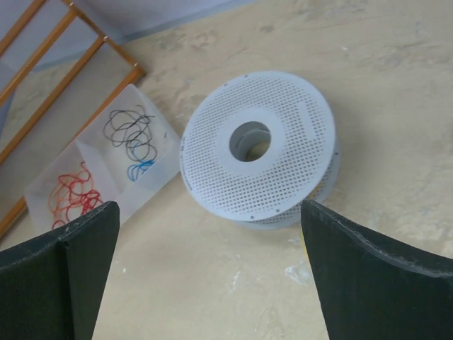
lateral move to align with the spool at (x=275, y=171) (inches; count right as positive)	+3
jaw tips to the spool at (x=275, y=171) forward along the gripper's pointing direction (inches)	6
